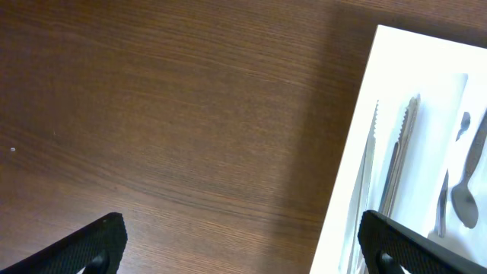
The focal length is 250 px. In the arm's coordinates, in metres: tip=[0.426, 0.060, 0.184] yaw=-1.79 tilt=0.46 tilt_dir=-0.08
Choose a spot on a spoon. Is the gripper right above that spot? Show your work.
Spoon: pixel (464, 202)
Going straight down, the gripper lands at: (254, 165)
Gap right in the image ≈ 0.231 m
Gap up in the image ≈ -0.036 m
Image right, in the arm's axes = (cos(yaw), sin(yaw)) = (cos(-1.79), sin(-1.79)) = (-0.217, -0.976)
Image up, in the arm's axes = (-sin(yaw), cos(yaw)) = (0.976, -0.217)
Move = gap right * image right + gap up * image up = 0.231 * (-0.217, -0.976) + (-0.036) * (0.976, -0.217) = (-0.085, -0.218) m
Goal = tip + move = (0.426, 0.060) + (-0.085, -0.218) = (0.341, -0.158) m
Length of the move = sqrt((-0.085)^2 + (-0.218)^2) = 0.234 m
Lined up (within 0.02 m)? 0.234 >= 0.02, so no
